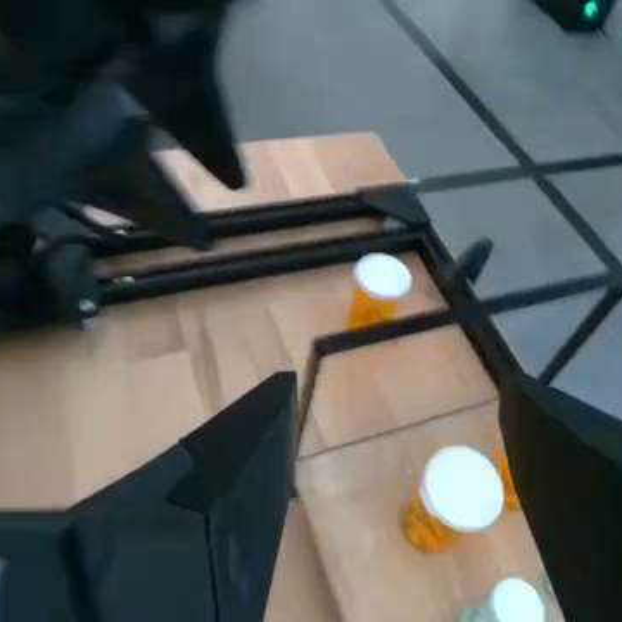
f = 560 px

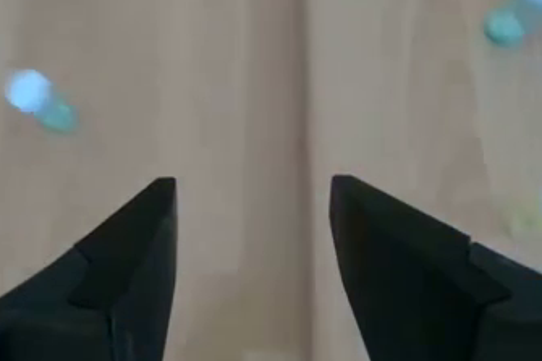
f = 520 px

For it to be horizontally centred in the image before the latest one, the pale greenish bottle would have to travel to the left.
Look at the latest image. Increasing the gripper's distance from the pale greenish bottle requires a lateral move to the right.
